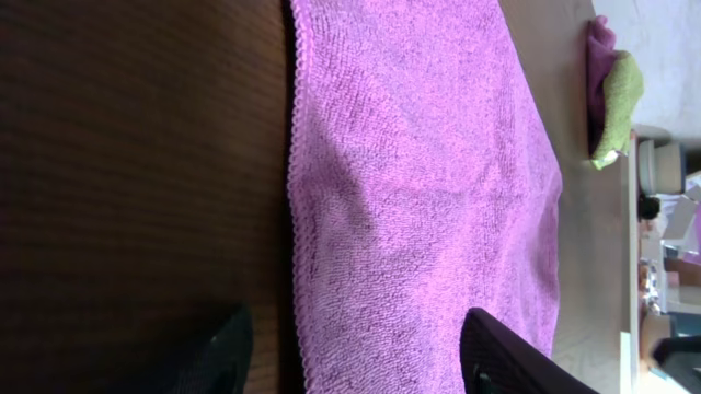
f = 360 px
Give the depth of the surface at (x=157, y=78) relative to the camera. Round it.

8 centimeters, roughly.

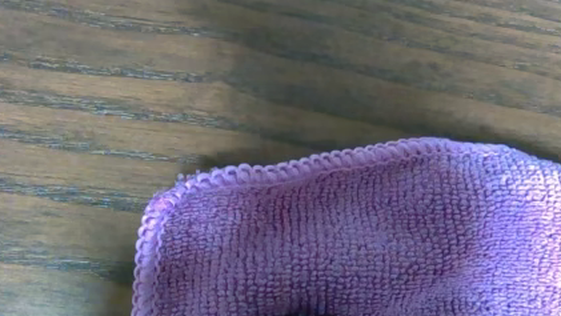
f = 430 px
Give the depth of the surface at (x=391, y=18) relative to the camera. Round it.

12 centimeters, roughly.

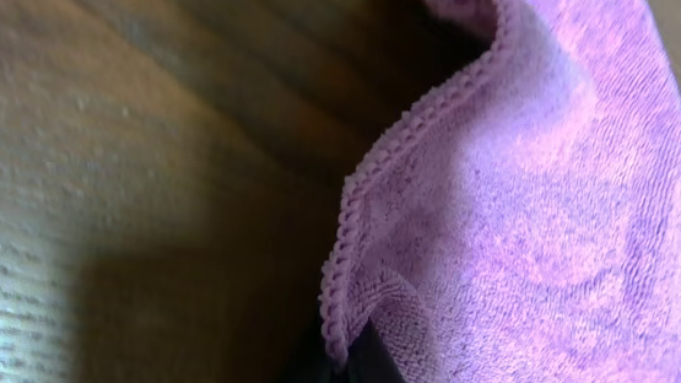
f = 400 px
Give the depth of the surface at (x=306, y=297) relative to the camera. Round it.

12 centimeters, roughly.

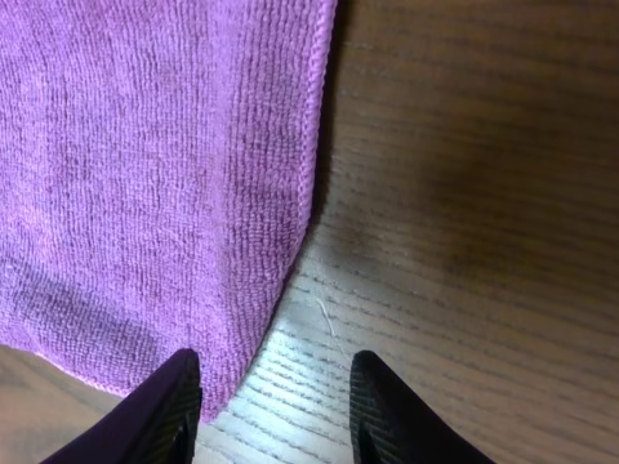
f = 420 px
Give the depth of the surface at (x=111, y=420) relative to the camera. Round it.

6 centimeters, roughly.

